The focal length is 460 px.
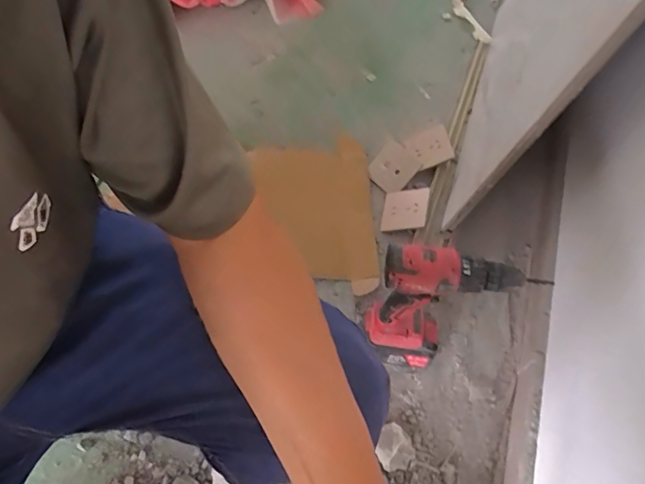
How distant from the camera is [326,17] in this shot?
119.4 cm

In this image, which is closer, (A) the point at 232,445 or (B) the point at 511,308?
(A) the point at 232,445

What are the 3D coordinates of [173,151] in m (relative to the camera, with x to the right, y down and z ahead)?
(-0.091, -0.055, 0.279)

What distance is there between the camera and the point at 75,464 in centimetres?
66.3

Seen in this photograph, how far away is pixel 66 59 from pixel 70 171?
0.218 feet

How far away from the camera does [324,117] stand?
1022 millimetres

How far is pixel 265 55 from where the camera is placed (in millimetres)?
1142

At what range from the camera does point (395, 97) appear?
1.054 m

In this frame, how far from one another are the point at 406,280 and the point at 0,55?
44.3cm

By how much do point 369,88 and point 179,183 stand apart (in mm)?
883

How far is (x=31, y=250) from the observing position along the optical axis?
0.256m

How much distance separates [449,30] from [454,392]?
36.76 inches

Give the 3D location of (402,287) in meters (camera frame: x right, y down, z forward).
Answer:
(0.098, 0.056, 0.562)

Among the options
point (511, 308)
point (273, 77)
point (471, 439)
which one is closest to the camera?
point (471, 439)

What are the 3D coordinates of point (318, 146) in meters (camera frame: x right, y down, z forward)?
(-0.009, -0.205, 0.986)

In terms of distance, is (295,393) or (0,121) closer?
(0,121)

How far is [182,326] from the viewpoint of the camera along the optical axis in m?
0.372

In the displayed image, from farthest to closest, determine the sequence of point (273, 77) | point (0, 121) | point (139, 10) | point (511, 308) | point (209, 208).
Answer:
1. point (273, 77)
2. point (511, 308)
3. point (209, 208)
4. point (139, 10)
5. point (0, 121)

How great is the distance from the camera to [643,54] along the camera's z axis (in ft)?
2.116

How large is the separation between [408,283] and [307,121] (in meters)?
0.593

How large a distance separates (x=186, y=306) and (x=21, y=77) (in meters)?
0.211

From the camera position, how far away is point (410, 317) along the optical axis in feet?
2.213
